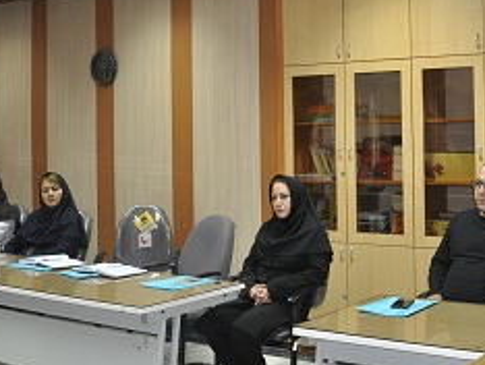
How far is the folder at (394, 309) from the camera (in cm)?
352.1
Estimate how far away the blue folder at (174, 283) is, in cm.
412.2
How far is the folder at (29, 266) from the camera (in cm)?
465.6
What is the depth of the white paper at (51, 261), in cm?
481.6
